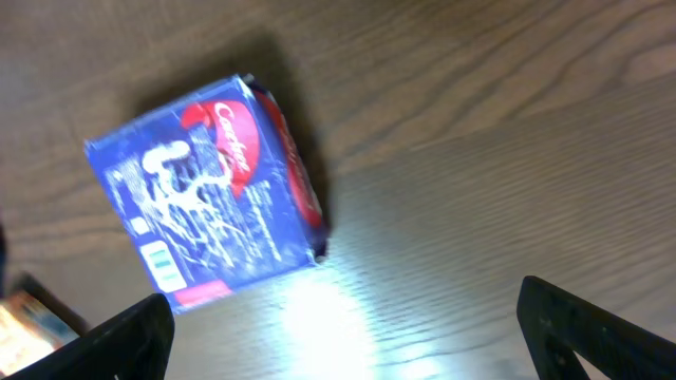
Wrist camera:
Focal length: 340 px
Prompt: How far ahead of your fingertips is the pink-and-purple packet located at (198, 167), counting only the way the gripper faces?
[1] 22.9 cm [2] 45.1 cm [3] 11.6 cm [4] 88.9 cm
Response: [3]

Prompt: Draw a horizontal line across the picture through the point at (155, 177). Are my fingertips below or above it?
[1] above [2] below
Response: [2]

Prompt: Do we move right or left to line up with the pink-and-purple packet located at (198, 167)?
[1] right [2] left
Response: [2]

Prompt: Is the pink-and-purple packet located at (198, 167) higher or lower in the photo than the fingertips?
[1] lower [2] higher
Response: [2]

